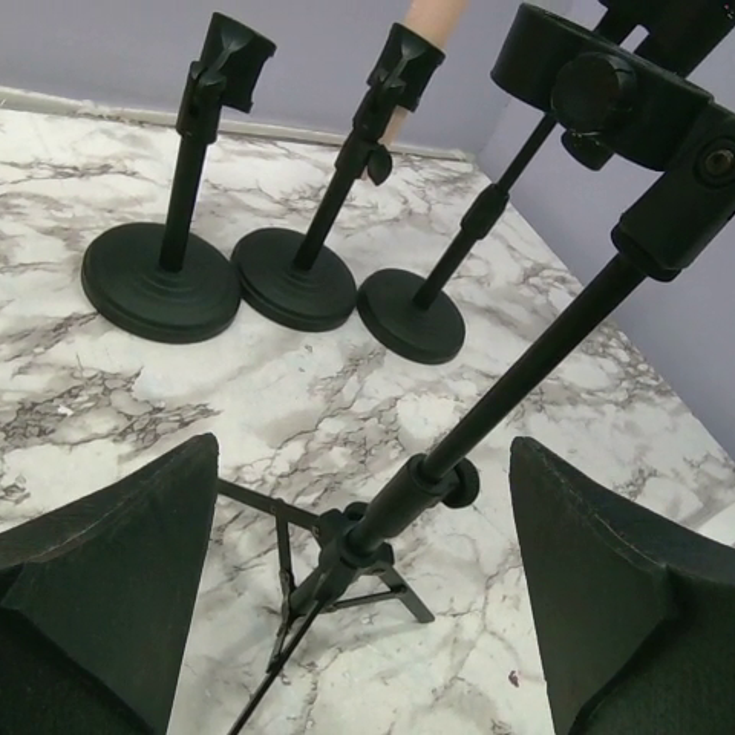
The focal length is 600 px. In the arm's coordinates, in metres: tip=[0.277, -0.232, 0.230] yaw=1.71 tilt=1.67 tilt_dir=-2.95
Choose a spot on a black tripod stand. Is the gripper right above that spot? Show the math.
Black tripod stand: pixel (717, 153)
Spot straight below the gripper: (174, 707)
Error right in the picture: about 0.044 m
Error up in the picture: about 0.035 m
Picture right, in the arm's axes = (cos(yaw), sin(yaw)) = (cos(1.71), sin(1.71)) = (-0.139, 0.990)
Picture up, in the arm's axes = (-sin(yaw), cos(yaw)) = (-0.990, -0.139)
Move = error right * picture right + error up * picture up = 0.044 * (-0.139, 0.990) + 0.035 * (-0.990, -0.139) = (-0.041, 0.039) m
New position = tip + move = (0.277, -0.232) + (-0.041, 0.039) = (0.236, -0.193) m
Distance to move = sqrt((-0.041)^2 + 0.039^2) = 0.057 m
Lined up (within 0.02 m)? 0.057 >= 0.02, so no
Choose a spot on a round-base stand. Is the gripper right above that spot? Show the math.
Round-base stand: pixel (182, 307)
Spot straight below the gripper: (174, 707)
Error right in the picture: about -0.063 m
Error up in the picture: about 0.244 m
Picture right, in the arm's axes = (cos(yaw), sin(yaw)) = (cos(1.71), sin(1.71)) = (-0.139, 0.990)
Picture up, in the arm's axes = (-sin(yaw), cos(yaw)) = (-0.990, -0.139)
Move = error right * picture right + error up * picture up = -0.063 * (-0.139, 0.990) + 0.244 * (-0.990, -0.139) = (-0.233, -0.096) m
New position = tip + move = (0.277, -0.232) + (-0.233, -0.096) = (0.044, -0.328) m
Distance to move = sqrt((-0.233)^2 + (-0.096)^2) = 0.252 m
Lined up (within 0.02 m)? 0.252 >= 0.02, so no
